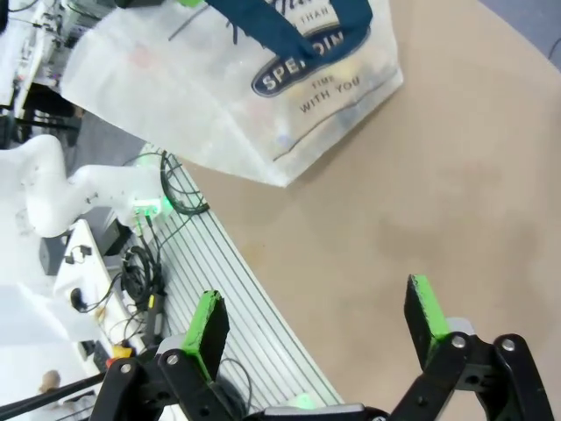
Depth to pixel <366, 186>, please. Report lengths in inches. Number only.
15.5
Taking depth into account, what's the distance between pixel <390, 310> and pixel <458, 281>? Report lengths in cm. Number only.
9.5
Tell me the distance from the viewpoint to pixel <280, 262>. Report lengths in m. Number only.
0.455
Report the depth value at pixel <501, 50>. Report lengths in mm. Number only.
293
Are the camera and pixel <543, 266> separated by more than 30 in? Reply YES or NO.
NO
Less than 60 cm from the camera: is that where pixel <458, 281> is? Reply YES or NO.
YES
